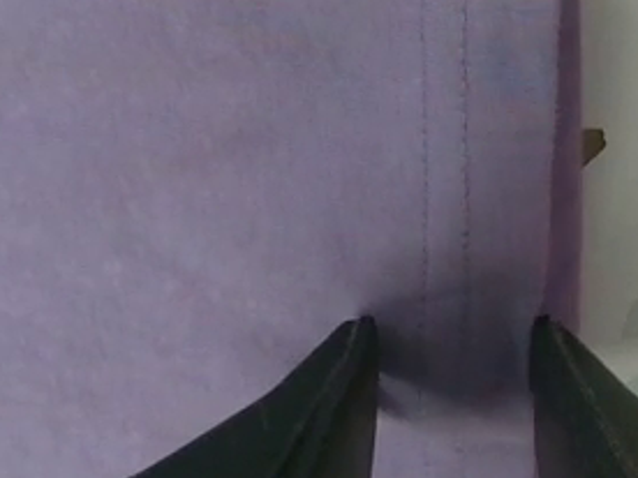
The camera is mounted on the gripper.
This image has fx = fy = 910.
Input: Range to the spot at (1, 423)? Round it. Tell me briefly.
Output: 20cm from the camera.
Input: What is the true 3D distance from the spot at (616, 162) to the spot at (116, 81)? Round it. Tell me briefly.
Output: Best guess: 8cm.
Input: Please tell me the depth of the spot at (33, 1) as seen from the camera. Round it. Answer in a sentence.
Output: The camera is 15cm from the spot at (33, 1).
Input: How far away does the spot at (616, 162) sit from the point where this was shot? Round it. Answer in a sentence.
Output: It's about 14cm away.
Input: Where along the depth axis is the spot at (146, 132), counting from the camera? Round it. Answer in a sentence.
Output: Its depth is about 16cm.
Input: What's the camera's distance to the spot at (451, 391)? Round it. Tell me briefly.
Output: 17cm or so.
Input: Give me the direct distance from the spot at (33, 1) to the spot at (1, 423). Round it. Tell me briefly.
Output: Close to 9cm.
